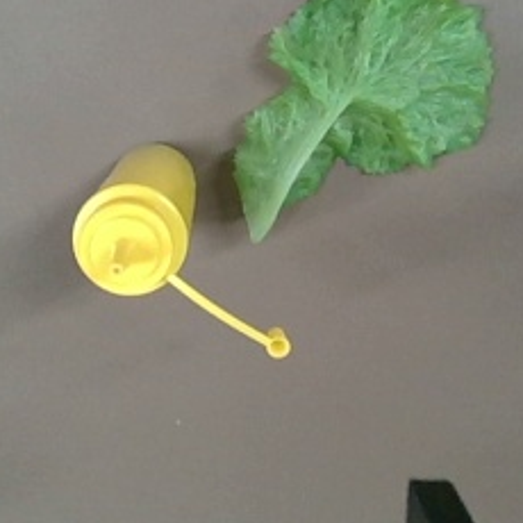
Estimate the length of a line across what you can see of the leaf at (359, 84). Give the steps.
Physical span ≈ 14.2 cm
Edges: (244, 135), (484, 30)
Apparent span = √((484 - 244)² + (135 - 30)²) = 262 px
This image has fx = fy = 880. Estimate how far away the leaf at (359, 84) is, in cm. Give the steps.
Distance from the camera = focal length · physical span / apparent span = 880 · 14.2 / 262 = 47.7 cm
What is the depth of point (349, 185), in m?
0.502
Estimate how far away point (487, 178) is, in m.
0.501
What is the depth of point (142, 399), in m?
0.526
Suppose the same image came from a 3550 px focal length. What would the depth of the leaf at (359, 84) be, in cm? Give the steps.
Distance from the camera = focal length · physical span / apparent span = 3550 · 14.2 / 262 = 192.4 cm
